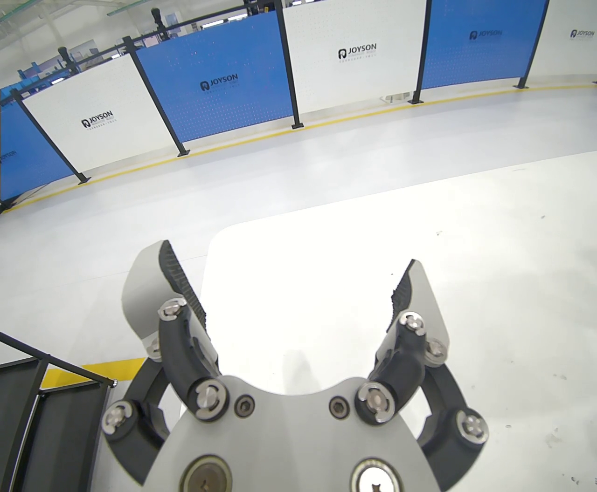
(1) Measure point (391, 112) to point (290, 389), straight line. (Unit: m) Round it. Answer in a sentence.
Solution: The segment joining point (391, 112) and point (290, 389) has a length of 3.1 m.
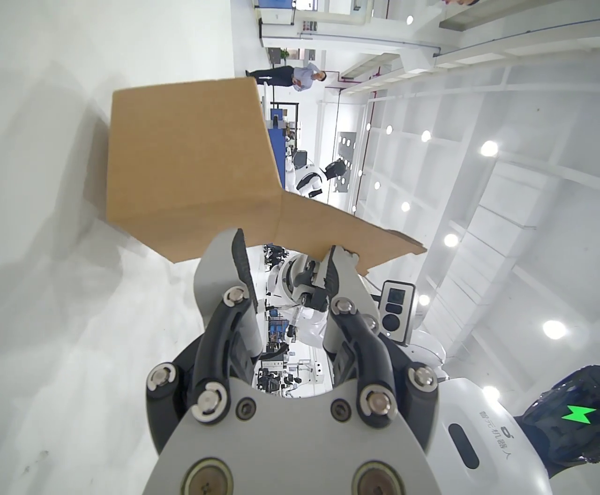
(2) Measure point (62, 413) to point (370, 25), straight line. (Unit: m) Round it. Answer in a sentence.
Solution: The segment joining point (62, 413) and point (370, 25) has a length of 7.3 m.
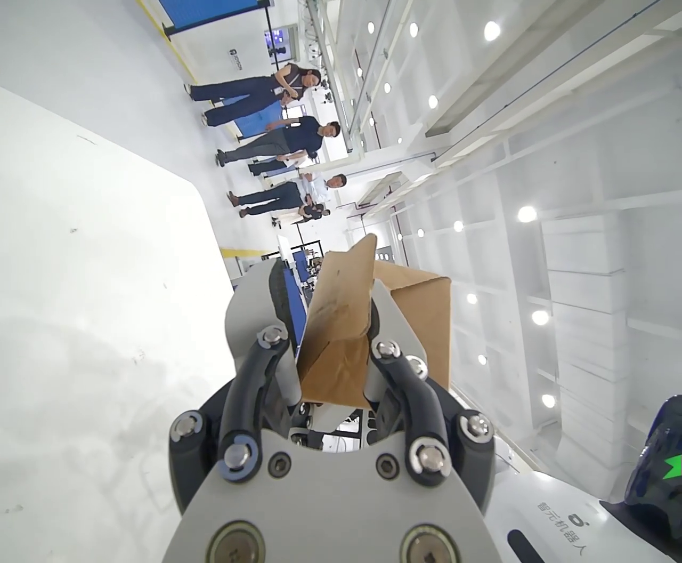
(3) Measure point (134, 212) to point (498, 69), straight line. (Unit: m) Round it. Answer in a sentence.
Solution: The segment joining point (134, 212) and point (498, 69) has a length of 4.2 m.
